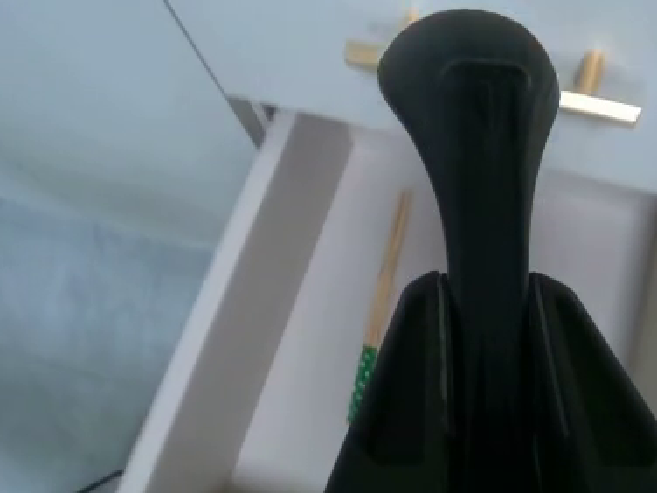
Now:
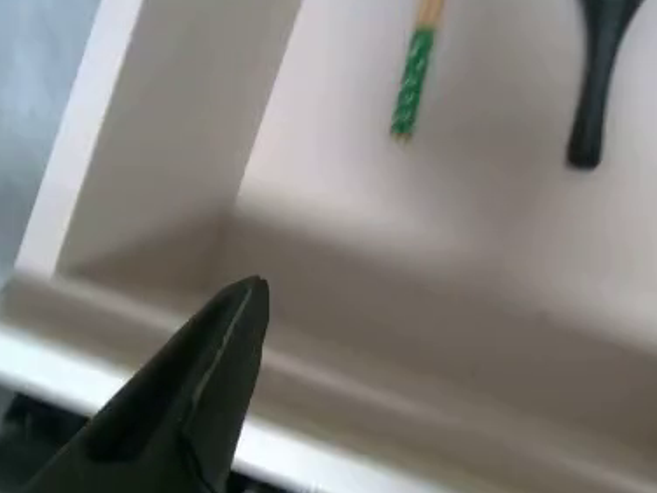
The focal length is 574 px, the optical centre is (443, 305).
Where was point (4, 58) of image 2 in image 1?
[37, 312]
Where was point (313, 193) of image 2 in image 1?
[292, 466]
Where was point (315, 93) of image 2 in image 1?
[294, 391]
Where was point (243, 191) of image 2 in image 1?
[239, 467]
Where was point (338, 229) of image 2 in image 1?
out of view
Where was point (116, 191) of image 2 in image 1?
out of view
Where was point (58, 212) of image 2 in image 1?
out of view
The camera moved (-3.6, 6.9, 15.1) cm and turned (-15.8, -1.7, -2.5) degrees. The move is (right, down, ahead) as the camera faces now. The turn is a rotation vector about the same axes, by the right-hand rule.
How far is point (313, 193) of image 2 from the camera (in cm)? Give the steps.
In image 1: (292, 466)
Lens distortion: small
With the camera's turn undone = (292, 466) rotated by (15.8, 1.7, 2.5) degrees = (312, 297)
Parallax in y = 297 - 193 = 104 px
Pixels from centre = 297 - 305 = -8 px
Depth = (focal length * move down - pixels from centre * move ahead) / parallax = (574 * 6.9 - (-8) * 15.1) / 104 = (3960.6 - (-120.8)) / 104 = 4081.4 / 104 = 39.2 cm
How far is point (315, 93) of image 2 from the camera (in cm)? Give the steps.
In image 1: (294, 391)
Lens distortion: small
With the camera's turn undone = (294, 391) rotated by (15.8, 1.7, 2.5) degrees = (312, 225)
Parallax in y = 225 - 93 = 132 px
Pixels from centre = 225 - 305 = -80 px
Depth = (focal length * move down - pixels from centre * move ahead) / parallax = (574 * 6.9 - (-80) * 15.1) / 132 = (3960.6 - (-1208)) / 132 = 5168.6 / 132 = 39.2 cm
